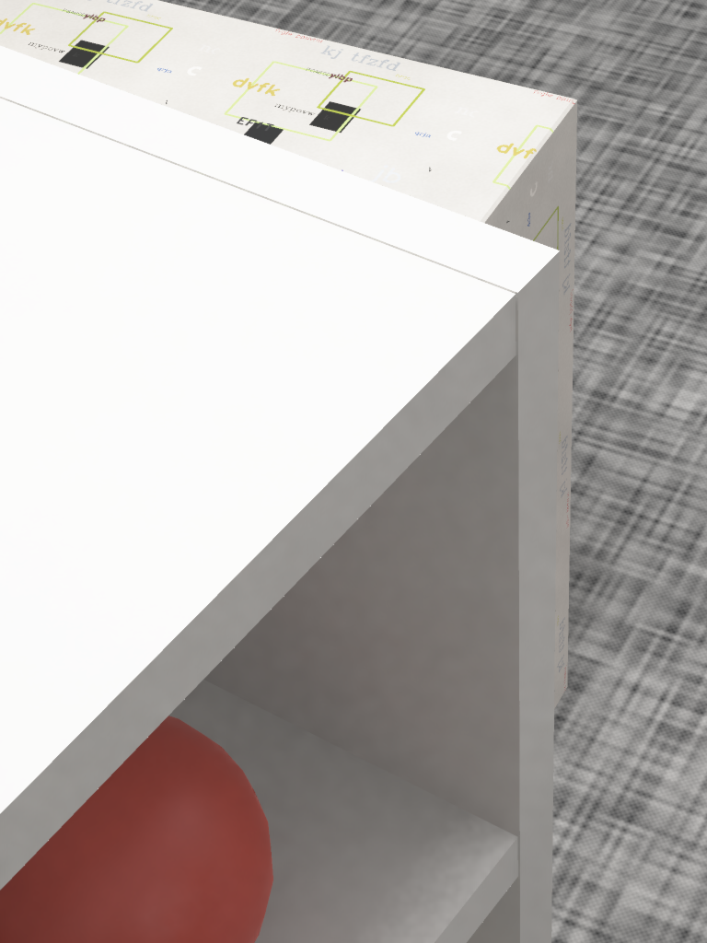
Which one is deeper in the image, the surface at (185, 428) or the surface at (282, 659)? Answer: surface at (282, 659)
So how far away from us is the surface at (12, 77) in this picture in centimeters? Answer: 46.9
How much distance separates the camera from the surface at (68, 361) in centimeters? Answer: 40.4
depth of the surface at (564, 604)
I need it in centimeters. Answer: 73.4
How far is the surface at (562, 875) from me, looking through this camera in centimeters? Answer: 70.9
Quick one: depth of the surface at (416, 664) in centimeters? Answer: 49.7
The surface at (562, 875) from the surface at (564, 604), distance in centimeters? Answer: 8.4
